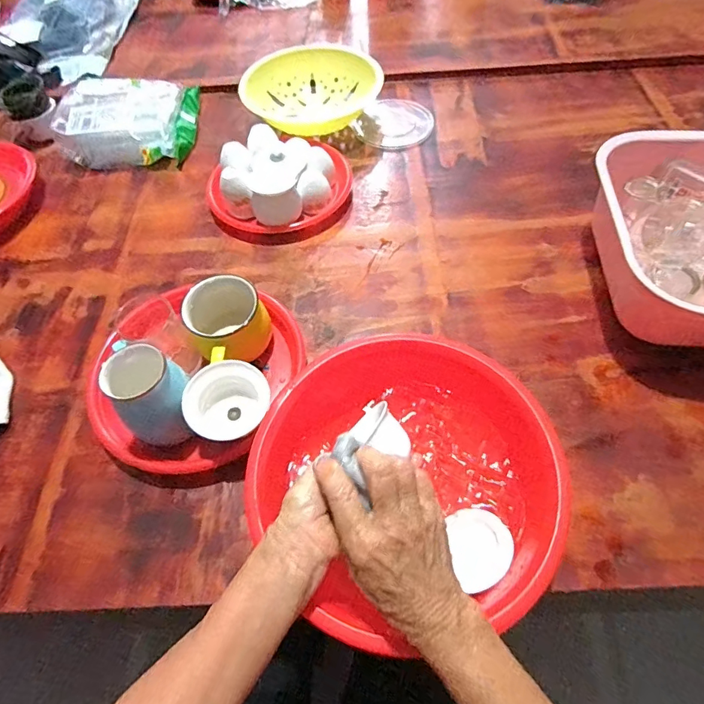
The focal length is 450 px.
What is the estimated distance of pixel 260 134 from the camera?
72.3 cm

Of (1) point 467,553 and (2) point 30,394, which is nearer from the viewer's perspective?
(1) point 467,553

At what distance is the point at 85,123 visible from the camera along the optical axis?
0.766m

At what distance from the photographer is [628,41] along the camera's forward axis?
902mm

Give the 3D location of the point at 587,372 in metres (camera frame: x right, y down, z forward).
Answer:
(0.281, 0.024, 0.541)

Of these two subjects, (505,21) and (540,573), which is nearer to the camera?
(540,573)

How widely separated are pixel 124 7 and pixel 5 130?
45.4cm

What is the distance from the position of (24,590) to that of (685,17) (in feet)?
4.762

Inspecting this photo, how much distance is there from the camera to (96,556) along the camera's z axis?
469 millimetres

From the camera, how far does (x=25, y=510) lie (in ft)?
1.627

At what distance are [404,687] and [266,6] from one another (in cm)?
132.1

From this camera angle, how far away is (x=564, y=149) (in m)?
0.763

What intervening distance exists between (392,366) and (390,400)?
4.2cm

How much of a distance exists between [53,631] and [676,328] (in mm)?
1328

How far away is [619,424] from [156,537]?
0.514m

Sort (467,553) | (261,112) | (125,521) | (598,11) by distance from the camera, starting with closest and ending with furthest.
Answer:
(467,553), (125,521), (261,112), (598,11)

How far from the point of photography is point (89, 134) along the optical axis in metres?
0.766

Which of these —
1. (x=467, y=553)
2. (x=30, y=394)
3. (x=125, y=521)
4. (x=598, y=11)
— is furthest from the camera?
(x=598, y=11)

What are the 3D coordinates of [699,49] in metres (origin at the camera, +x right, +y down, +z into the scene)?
(0.667, -0.581, 0.870)

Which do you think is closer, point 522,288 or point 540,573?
point 540,573

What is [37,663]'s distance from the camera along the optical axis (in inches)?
39.34

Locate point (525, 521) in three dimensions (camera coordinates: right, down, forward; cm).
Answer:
(15.8, 15.5, 41.3)

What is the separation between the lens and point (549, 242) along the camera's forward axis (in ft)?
2.125
